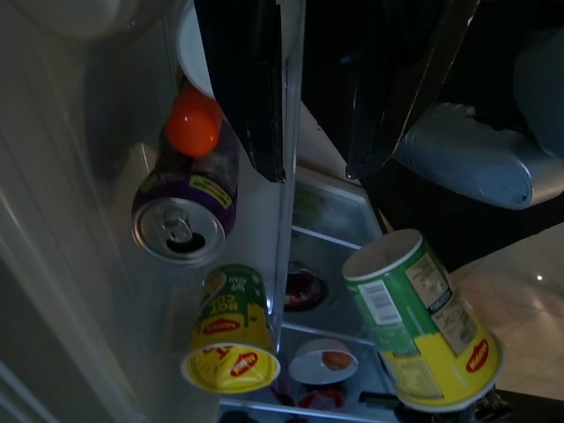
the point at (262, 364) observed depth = 30.0 centimetres
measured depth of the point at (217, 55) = 6.6 centimetres
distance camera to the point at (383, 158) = 8.7 centimetres
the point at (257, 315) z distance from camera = 30.7 centimetres
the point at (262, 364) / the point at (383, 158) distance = 25.9 centimetres
